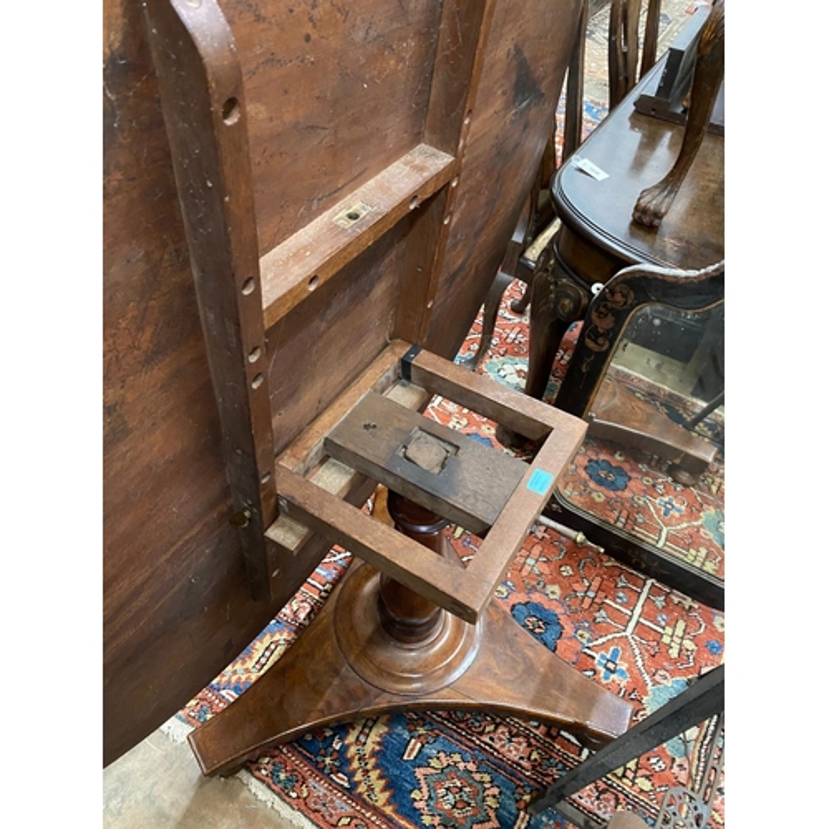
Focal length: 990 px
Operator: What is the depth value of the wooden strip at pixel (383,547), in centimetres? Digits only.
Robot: 130.0
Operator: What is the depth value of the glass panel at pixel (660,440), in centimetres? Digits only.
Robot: 219.6
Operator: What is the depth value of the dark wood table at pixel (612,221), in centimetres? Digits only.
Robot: 195.8
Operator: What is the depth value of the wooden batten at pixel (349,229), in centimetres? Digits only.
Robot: 119.6
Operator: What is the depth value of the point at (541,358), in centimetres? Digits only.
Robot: 230.6
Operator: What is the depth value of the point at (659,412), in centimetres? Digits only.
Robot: 214.7
